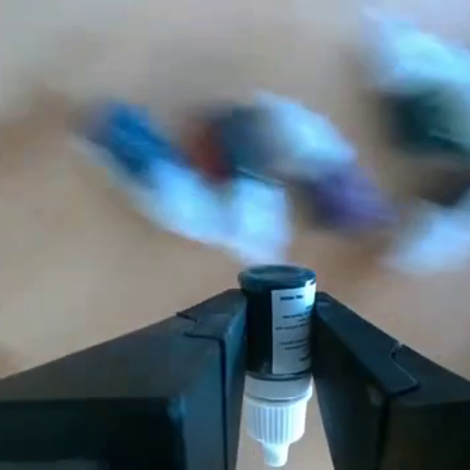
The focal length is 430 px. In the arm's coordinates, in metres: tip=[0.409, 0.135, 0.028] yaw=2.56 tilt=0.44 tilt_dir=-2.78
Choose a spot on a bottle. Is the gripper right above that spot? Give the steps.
Bottle: at (277, 286)
Going straight down, the gripper lands at: (245, 289)
Offset right in the image ~ -0.009 m (measured in the arm's xy plane; from this camera angle, the point appears right of the landing spot)
Offset up in the image ~ 0.008 m
Image right, in the arm's axes = (cos(yaw), sin(yaw)) = (cos(2.56), sin(2.56)) = (-0.836, 0.549)
Image up, in the arm's axes = (-sin(yaw), cos(yaw)) = (-0.549, -0.836)
Move = offset right * image right + offset up * image up = -0.009 * (-0.836, 0.549) + 0.008 * (-0.549, -0.836) = (0.003, -0.012) m
New position = tip + move = (0.409, 0.135) + (0.003, -0.012) = (0.412, 0.123) m
Distance to move = sqrt(0.003**2 + (-0.012)**2) = 0.012 m
Lined up (within 0.02 m)? 0.012 < 0.02, so yes
